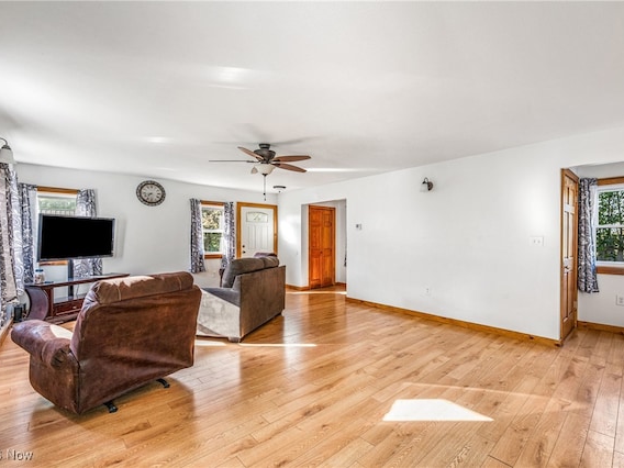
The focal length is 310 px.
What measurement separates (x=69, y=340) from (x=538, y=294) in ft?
15.4

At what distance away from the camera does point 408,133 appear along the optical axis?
3.35m

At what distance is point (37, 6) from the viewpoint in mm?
1559

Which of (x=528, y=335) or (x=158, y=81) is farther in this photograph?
(x=528, y=335)

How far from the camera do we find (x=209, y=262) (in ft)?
22.5

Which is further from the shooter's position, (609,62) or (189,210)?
(189,210)

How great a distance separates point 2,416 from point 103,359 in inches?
33.5

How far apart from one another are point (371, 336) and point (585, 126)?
3295 millimetres

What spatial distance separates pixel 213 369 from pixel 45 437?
4.11 ft

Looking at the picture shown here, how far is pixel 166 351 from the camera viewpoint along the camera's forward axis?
2603mm

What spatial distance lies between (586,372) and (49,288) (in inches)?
254

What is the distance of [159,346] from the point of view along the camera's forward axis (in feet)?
8.34

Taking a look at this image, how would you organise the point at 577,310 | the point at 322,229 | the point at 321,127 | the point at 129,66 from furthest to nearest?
1. the point at 322,229
2. the point at 577,310
3. the point at 321,127
4. the point at 129,66

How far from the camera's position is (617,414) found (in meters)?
2.17

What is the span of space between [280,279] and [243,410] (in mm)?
2649

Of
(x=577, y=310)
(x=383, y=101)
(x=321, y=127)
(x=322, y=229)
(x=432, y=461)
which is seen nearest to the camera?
(x=432, y=461)

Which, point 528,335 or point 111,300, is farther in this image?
point 528,335

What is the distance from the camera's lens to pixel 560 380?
2.69 m

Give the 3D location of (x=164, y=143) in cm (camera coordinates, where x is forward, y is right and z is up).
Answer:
(382, -179, 110)

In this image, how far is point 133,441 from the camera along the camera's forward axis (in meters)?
2.00

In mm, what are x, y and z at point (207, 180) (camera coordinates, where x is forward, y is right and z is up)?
(6256, -2090, 1069)

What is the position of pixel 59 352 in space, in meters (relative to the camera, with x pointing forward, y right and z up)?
(2.12, -1.68, -0.79)

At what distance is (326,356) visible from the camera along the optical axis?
331cm
